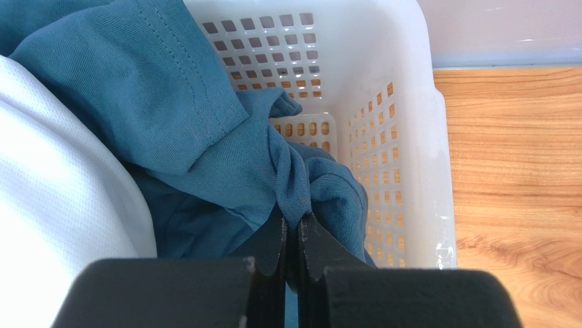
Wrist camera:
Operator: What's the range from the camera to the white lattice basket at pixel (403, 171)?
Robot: 5 inches.
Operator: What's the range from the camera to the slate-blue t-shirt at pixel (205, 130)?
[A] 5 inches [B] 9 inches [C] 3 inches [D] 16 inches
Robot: A
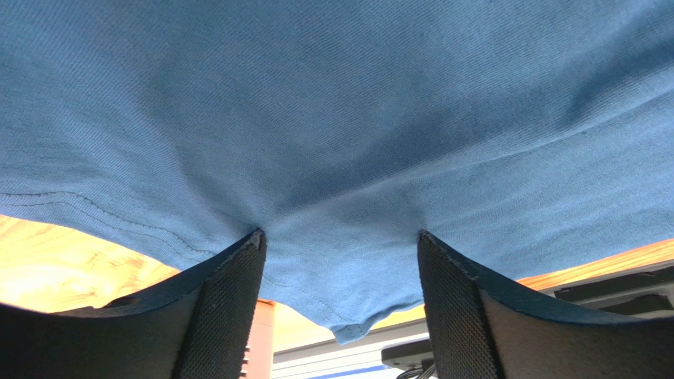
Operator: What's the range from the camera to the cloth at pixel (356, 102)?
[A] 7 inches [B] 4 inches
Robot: B
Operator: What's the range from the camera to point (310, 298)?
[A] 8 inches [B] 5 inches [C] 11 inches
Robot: A
